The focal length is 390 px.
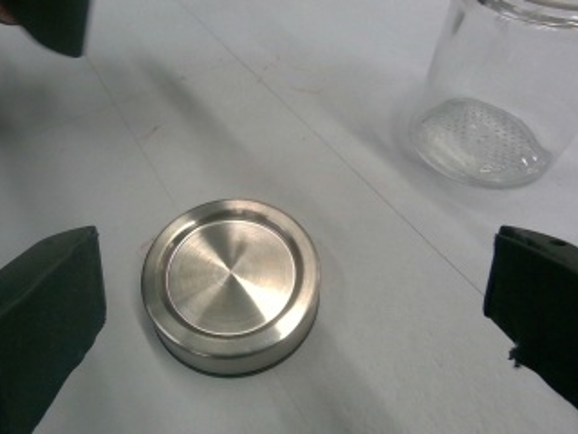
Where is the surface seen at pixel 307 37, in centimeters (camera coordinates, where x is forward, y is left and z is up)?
(29.7, -1.4, 13.6)

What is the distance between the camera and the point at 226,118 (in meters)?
0.240

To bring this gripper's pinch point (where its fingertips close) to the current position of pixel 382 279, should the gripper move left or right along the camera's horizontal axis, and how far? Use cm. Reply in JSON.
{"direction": "right", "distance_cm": 4.1}

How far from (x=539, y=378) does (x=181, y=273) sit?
14.2cm

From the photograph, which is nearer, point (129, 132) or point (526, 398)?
point (526, 398)

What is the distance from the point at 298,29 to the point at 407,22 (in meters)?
0.085

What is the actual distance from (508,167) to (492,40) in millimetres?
65

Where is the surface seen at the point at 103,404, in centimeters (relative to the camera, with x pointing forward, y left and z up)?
(14.1, 6.9, -7.0)

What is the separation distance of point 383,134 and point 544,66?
0.082 meters

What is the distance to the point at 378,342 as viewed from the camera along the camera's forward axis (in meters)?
0.160

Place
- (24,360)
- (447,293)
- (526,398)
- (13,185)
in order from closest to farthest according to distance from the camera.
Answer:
(24,360), (526,398), (447,293), (13,185)

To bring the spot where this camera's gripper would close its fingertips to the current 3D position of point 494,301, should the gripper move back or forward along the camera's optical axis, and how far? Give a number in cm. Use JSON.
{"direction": "back", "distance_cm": 2.2}

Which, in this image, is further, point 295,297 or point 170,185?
point 170,185

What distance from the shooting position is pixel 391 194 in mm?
206

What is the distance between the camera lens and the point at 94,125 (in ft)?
0.764

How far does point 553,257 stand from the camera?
0.077 m

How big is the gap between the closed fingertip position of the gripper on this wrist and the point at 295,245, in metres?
0.051

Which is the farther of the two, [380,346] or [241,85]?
[241,85]

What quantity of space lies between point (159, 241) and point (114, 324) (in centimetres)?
4.0

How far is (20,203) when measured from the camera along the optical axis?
195mm

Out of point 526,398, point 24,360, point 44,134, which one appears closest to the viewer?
point 24,360

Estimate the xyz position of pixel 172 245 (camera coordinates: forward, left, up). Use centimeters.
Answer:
(16.3, 4.9, -1.2)

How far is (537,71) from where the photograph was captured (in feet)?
0.566

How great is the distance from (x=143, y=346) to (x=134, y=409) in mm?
24

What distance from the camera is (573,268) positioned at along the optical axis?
0.074 meters

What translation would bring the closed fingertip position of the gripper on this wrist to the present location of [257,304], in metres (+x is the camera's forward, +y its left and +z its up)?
(0.035, 0.012, -0.027)

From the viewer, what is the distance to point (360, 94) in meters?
0.256
